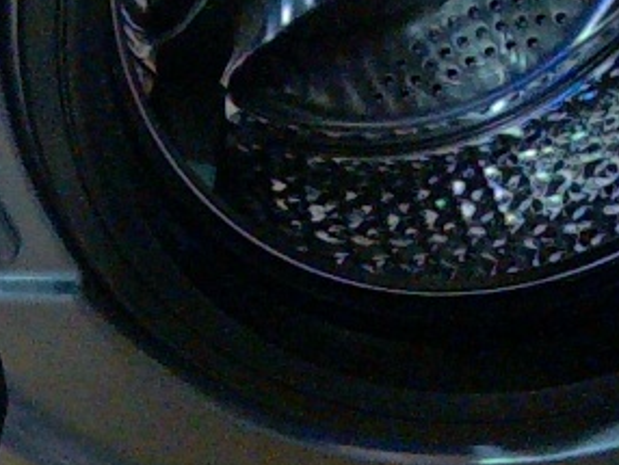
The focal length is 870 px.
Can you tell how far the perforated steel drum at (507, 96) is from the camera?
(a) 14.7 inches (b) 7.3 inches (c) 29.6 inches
(c) 29.6 inches
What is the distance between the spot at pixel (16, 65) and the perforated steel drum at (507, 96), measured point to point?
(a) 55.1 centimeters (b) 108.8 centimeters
(a) 55.1 centimeters
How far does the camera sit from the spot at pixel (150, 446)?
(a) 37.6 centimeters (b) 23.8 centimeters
(a) 37.6 centimeters
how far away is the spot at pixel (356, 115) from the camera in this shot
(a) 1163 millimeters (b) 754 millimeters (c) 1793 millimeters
(b) 754 millimeters
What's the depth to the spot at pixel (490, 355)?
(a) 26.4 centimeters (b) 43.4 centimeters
(b) 43.4 centimeters
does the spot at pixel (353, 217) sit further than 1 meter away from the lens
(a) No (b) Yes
(a) No
